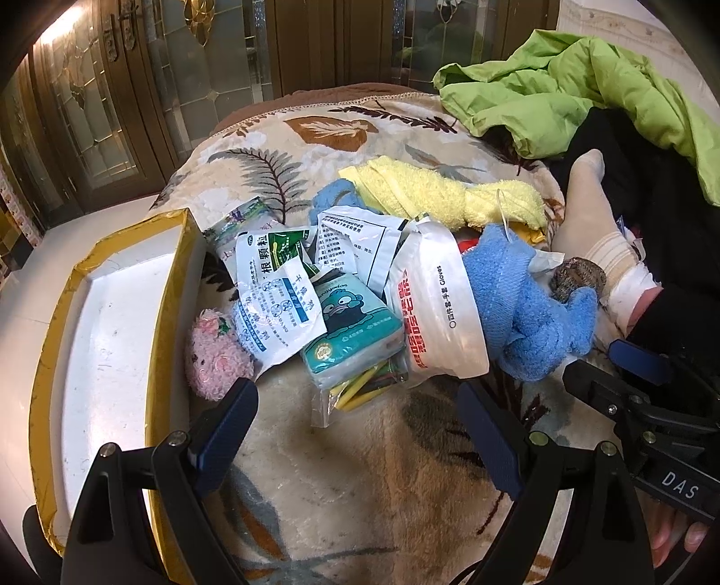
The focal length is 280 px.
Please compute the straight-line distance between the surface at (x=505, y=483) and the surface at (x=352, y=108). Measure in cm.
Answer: Roughly 53.7 cm.
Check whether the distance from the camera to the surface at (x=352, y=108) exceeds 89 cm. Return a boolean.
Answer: False
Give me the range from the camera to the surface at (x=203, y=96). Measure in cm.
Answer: Roughly 72.1 cm.
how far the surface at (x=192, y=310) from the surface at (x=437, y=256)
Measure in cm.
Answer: They're about 16.6 cm apart.
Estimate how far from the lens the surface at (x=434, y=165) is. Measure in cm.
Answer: 30.6 cm.
